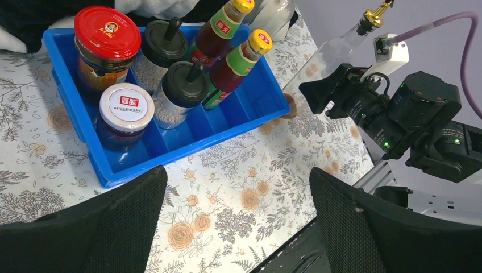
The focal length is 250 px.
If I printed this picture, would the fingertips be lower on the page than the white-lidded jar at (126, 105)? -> Yes.
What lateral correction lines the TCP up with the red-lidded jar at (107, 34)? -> 144 mm left.
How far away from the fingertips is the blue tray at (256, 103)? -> Approximately 393 mm.
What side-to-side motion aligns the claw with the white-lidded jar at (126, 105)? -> 137 mm left.
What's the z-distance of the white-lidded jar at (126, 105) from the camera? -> Approximately 291 mm.
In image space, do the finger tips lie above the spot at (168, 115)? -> No.
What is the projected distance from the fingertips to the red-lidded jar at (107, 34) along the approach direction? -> Approximately 174 mm.
